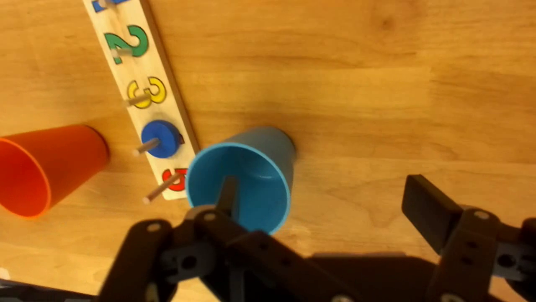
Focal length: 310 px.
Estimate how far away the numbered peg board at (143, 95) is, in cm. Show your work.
Actual size ≈ 4.8 cm
Opposite edges: (124, 102), (176, 84)
Apparent size = √((176 − 124)² + (102 − 84)²) = 55 px
Distance = focal length × actual size / apparent size = 310 × 4.8 / 55 = 27.1 cm
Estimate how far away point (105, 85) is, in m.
0.31
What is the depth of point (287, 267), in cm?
8.1
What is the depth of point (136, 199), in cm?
35.2
